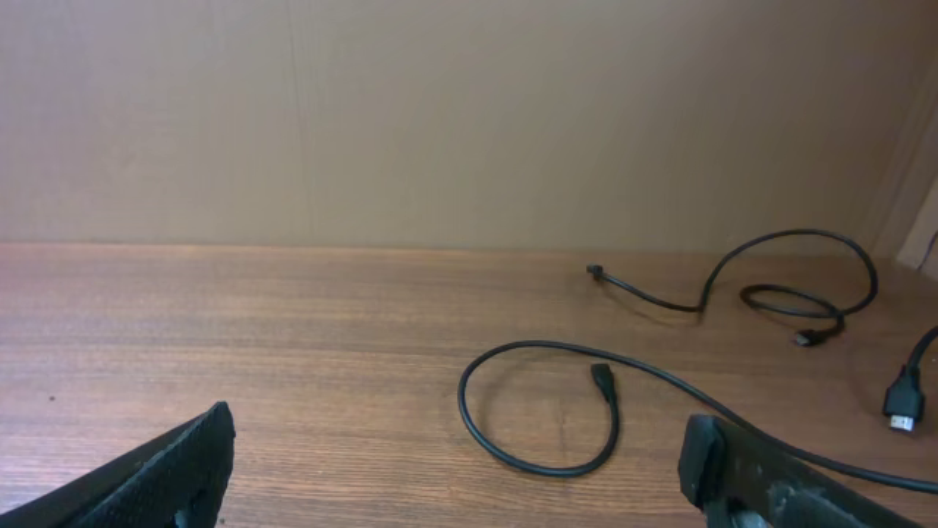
The side offset from the fingertips to the plug located at (903, 405) works out to 12.9 in right.
The gripper's remaining advance to be level with the plug located at (903, 405) is 8.2 in.
